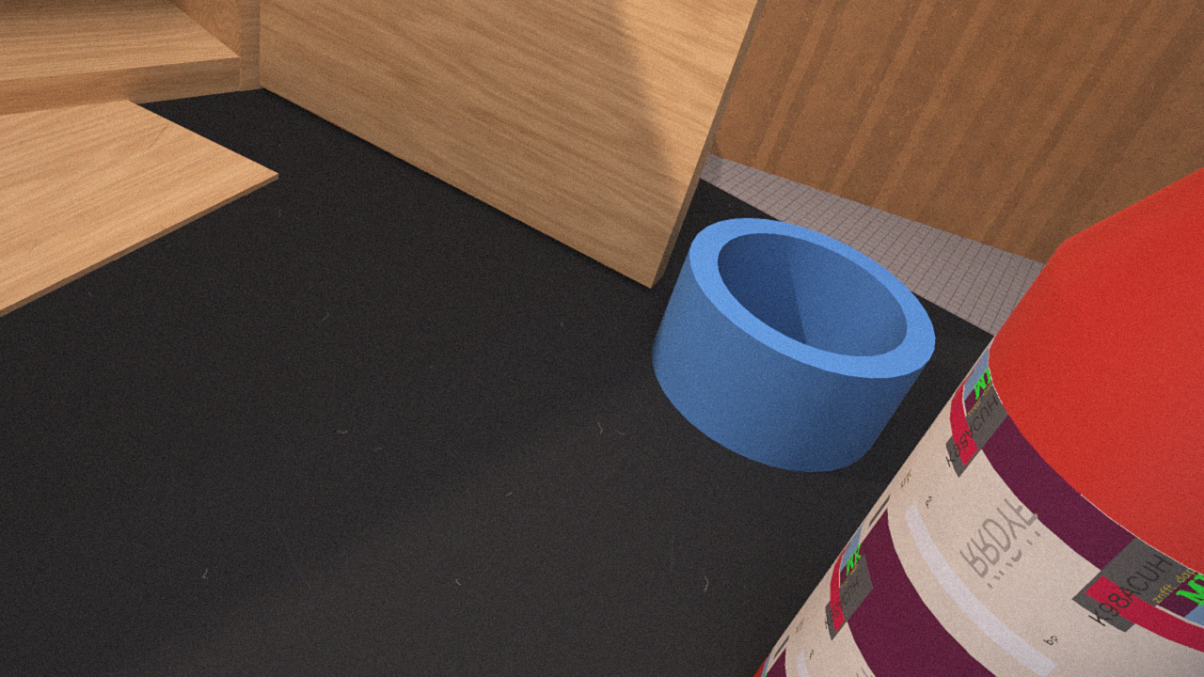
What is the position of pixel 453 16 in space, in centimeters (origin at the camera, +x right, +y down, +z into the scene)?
(-6.3, -13.6, 35.6)

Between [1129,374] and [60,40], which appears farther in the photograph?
[60,40]

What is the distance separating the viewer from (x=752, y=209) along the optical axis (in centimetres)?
47.0

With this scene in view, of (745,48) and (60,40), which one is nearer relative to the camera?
(745,48)

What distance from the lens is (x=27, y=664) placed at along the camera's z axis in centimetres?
19.2

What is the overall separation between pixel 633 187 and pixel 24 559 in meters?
0.245

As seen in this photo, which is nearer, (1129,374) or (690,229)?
(1129,374)

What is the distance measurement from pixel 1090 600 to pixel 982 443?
0.096 ft

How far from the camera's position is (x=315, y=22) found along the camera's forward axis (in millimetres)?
390

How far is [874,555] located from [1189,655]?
56mm

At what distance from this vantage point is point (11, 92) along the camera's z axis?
0.345 metres

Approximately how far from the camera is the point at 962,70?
2.506 m

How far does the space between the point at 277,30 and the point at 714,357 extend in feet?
0.884

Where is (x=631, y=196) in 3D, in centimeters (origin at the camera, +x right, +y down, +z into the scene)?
(1.3, -6.0, 35.8)

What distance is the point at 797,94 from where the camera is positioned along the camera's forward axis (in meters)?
2.629

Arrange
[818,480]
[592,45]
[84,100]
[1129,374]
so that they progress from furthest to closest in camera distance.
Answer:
1. [84,100]
2. [592,45]
3. [818,480]
4. [1129,374]

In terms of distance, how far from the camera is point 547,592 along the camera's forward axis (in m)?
0.243

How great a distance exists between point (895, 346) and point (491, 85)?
0.200 m

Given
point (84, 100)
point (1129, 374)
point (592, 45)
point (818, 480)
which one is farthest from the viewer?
point (84, 100)

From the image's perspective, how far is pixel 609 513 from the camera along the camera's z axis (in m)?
0.272

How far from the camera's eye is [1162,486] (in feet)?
0.401

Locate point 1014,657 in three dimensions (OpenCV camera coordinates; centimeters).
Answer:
(7.2, 5.6, 14.7)

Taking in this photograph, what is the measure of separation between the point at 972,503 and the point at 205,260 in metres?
0.277
